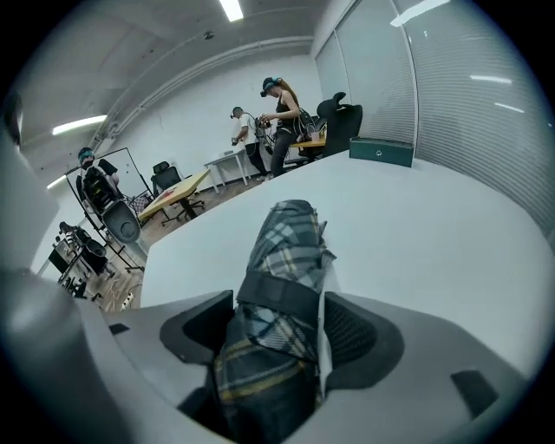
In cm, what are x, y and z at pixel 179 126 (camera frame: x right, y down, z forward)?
(-220.4, -216.4, 209.3)

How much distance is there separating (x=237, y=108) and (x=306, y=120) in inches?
57.56

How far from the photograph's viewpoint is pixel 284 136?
1.280 metres

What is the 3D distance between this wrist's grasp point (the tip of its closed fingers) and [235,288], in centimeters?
6.1

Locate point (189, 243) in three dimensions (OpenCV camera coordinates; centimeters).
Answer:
(-17.5, 3.9, 22.9)

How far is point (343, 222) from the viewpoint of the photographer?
0.192 meters

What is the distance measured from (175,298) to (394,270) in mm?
280

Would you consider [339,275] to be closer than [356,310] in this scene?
No

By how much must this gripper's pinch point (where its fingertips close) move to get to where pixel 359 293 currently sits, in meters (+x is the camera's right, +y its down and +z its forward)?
(0.087, 0.016, 0.002)

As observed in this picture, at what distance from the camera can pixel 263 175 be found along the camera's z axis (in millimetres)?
2690

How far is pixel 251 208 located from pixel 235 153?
253.2 centimetres

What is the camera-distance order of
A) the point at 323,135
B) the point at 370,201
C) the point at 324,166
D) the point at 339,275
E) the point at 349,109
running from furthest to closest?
1. the point at 323,135
2. the point at 349,109
3. the point at 324,166
4. the point at 370,201
5. the point at 339,275

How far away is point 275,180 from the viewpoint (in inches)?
15.28

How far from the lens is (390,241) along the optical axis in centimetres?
14.3

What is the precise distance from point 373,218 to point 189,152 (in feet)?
11.636

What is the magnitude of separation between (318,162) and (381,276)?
1.523 ft

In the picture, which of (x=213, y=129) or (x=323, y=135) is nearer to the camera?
(x=323, y=135)

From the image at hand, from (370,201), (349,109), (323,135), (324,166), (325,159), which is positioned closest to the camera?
(370,201)

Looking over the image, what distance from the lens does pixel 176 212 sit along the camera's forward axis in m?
2.297

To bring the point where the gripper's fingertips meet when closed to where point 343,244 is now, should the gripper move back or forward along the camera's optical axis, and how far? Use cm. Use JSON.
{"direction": "forward", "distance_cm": 5.5}

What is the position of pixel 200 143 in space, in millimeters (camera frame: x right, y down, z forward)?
(-1710, -1765, 2382)

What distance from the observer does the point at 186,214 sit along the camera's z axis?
6.832 feet

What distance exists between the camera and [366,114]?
3.484 ft

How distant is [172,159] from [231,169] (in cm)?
155.5

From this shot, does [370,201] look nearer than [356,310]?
No

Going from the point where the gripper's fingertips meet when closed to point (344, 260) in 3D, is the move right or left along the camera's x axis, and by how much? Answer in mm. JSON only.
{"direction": "right", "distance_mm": 85}

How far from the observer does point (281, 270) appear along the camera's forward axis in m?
0.091
